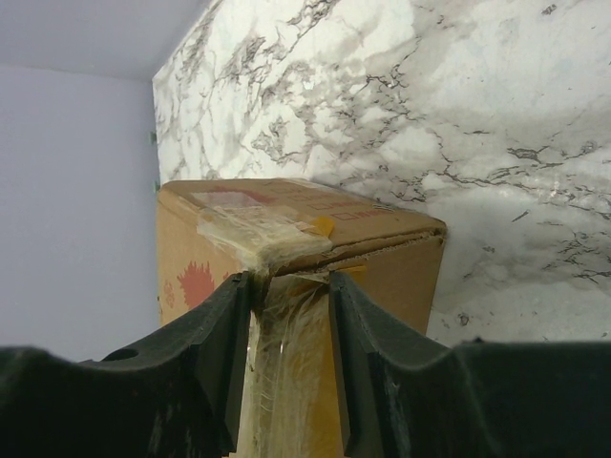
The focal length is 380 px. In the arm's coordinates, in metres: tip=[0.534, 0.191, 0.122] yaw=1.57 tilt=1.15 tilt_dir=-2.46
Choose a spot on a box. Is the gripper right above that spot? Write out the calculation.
Box: pixel (289, 231)
Going straight down, the gripper lands at: (398, 264)
Offset right in the image ~ -0.008 m
Offset up in the image ~ 0.019 m
Image right, in the arm's axes = (cos(yaw), sin(yaw)) = (cos(1.57), sin(1.57)) = (0.001, 1.000)
Image up, in the arm's axes = (-sin(yaw), cos(yaw)) = (-1.000, 0.001)
Move = offset right * image right + offset up * image up = -0.008 * (0.001, 1.000) + 0.019 * (-1.000, 0.001) = (-0.019, -0.008) m
Goal = tip + move = (0.534, 0.191) + (-0.019, -0.008) = (0.515, 0.183) m
Distance to move = sqrt((-0.019)**2 + (-0.008)**2) = 0.021 m
Lined up (within 0.02 m)? 0.021 >= 0.02, so no
